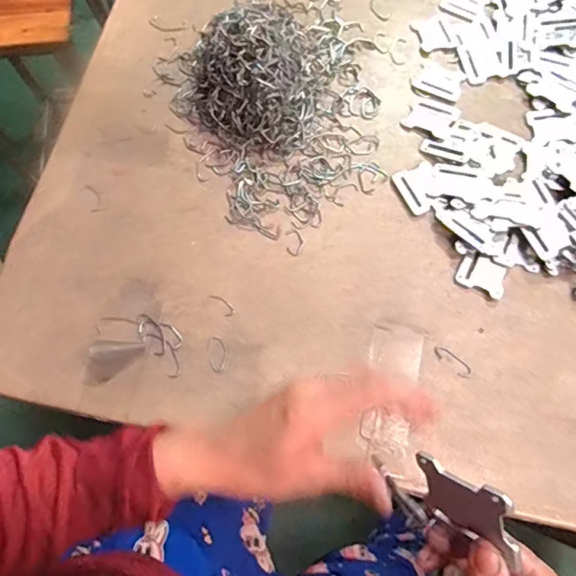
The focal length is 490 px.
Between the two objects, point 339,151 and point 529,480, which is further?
point 339,151

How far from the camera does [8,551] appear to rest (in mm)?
316

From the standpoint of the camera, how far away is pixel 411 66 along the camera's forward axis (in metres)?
0.557

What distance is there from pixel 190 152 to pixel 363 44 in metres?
0.247

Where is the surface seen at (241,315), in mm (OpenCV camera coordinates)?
(-45, 25, 477)

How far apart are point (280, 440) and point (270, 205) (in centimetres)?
26.8

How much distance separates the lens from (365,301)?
0.484 meters

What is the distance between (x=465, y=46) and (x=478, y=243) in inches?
10.01

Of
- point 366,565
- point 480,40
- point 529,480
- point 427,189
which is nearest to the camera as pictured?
point 529,480

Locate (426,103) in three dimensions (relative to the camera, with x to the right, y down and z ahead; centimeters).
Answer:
(15.5, -20.9, 54.2)

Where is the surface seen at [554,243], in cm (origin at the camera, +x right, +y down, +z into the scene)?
(25.5, -4.5, 48.1)

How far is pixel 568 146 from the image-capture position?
52.1 cm

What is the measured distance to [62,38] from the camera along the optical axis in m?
0.766

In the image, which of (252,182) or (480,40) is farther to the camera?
(480,40)

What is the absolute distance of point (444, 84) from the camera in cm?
54.8

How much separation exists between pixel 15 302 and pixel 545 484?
50.8 centimetres

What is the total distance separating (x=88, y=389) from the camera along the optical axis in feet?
1.495

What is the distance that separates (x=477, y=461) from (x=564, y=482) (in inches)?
2.85

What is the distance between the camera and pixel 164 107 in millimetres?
536

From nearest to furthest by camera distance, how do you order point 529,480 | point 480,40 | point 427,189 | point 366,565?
1. point 529,480
2. point 427,189
3. point 480,40
4. point 366,565

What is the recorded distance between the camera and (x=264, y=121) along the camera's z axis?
1.627ft

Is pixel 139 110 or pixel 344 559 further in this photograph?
pixel 344 559

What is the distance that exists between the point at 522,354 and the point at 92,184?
0.457 metres
